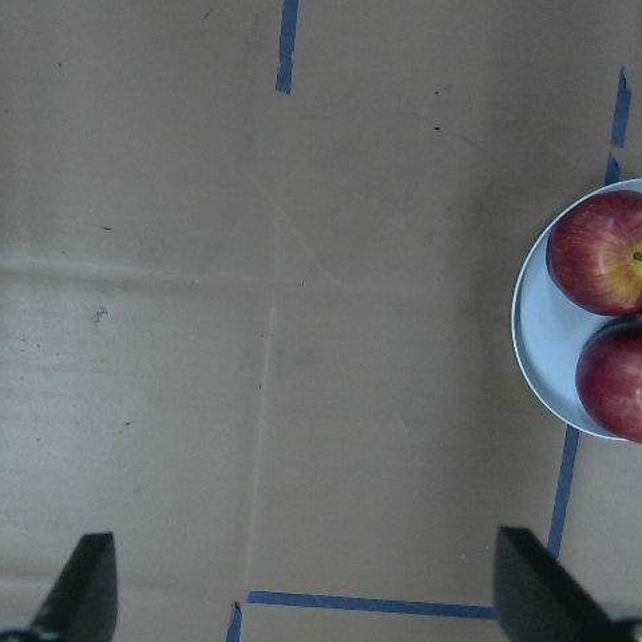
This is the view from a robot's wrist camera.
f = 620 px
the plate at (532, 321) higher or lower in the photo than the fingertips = higher
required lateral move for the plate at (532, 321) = right
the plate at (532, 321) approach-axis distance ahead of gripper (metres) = 0.28
